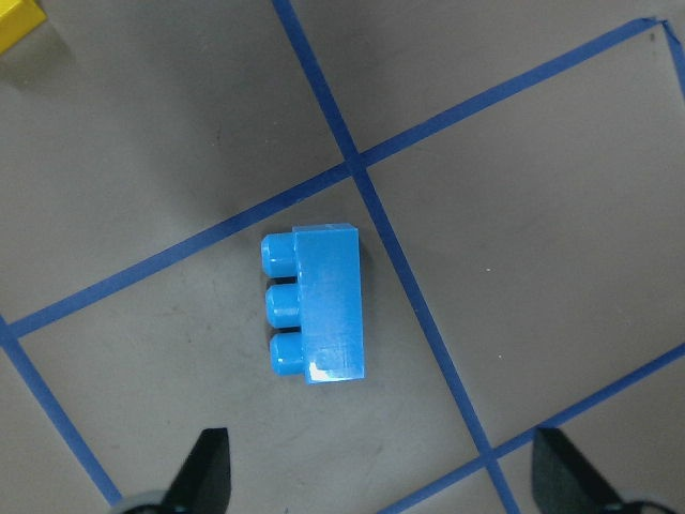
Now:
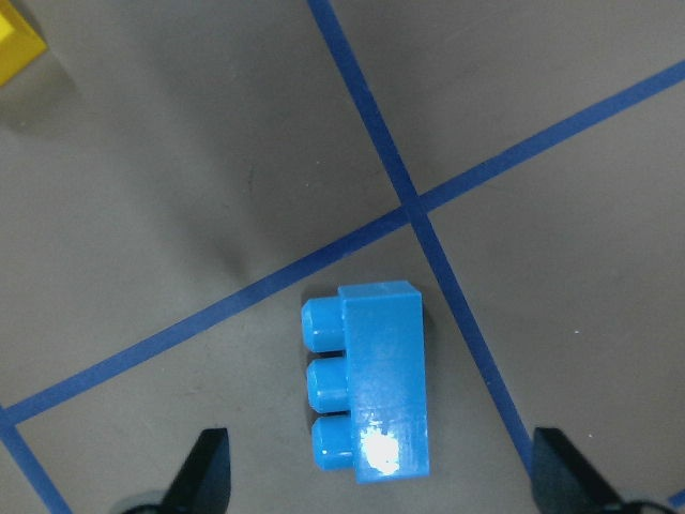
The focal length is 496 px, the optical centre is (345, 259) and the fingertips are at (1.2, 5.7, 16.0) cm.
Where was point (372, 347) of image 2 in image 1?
[318, 273]
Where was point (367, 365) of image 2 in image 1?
[314, 288]
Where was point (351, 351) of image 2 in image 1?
[301, 277]
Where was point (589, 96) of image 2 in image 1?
[499, 76]
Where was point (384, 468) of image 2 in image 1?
[328, 374]
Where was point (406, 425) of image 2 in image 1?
[345, 337]
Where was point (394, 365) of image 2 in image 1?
[336, 287]
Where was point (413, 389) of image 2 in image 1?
[351, 307]
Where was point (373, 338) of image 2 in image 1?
[318, 265]
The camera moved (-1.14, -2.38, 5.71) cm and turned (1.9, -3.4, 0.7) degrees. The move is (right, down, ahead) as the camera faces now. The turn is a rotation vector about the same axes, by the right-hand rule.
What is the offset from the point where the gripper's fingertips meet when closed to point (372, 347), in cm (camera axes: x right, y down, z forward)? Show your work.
In image 1: (318, 273)
Lens distortion: small
Corrected for the turn = (318, 273) rotated by (-1.9, 3.4, -0.7) degrees = (348, 290)
Parallax in y = 290 - 347 = -57 px
Pixels from centre = 290 - 259 = 31 px
Depth = (focal length * move down - pixels from centre * move ahead) / parallax = (496 * (-2.38) - 31 * 5.71) / (-57) = (-1180.48 - 177.01) / (-57) = -1357.49 / (-57) = 23.8 cm
Right of the camera = (x - centre x) * depth / focal length = (372 - 345) * 23.8 / 496 = 1.3 cm
Down from the camera = (y - centre y) * depth / focal length = (347 - 259) * 23.8 / 496 = 4.2 cm
Offset = (right, down, depth) - fingertips = (1.3, 4.2, 23.8) - (1.2, 5.7, 16.0) = (0.1, -1.5, 7.8) cm
Between the fingers? no
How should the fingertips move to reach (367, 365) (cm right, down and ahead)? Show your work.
In image 1: (314, 288)
Lens distortion: small
Corrected for the turn = (314, 288) rotated by (-1.9, 3.4, -0.7) degrees = (344, 305)
Parallax in y = 305 - 365 = -60 px
Pixels from centre = 305 - 259 = 46 px
Depth = (focal length * move down - pixels from centre * move ahead) / parallax = (496 * (-2.38) - 46 * 5.71) / (-60) = (-1180.48 - 262.66) / (-60) = -1443.14 / (-60) = 24.1 cm
Right of the camera = (x - centre x) * depth / focal length = (367 - 345) * 24.1 / 496 = 1.1 cm
Down from the camera = (y - centre y) * depth / focal length = (365 - 259) * 24.1 / 496 = 5.2 cm
Offset = (right, down, depth) - fingertips = (1.1, 5.2, 24.1) - (1.2, 5.7, 16.0) = (-0.1, -0.5, 8.1) cm
Between the fingers? no
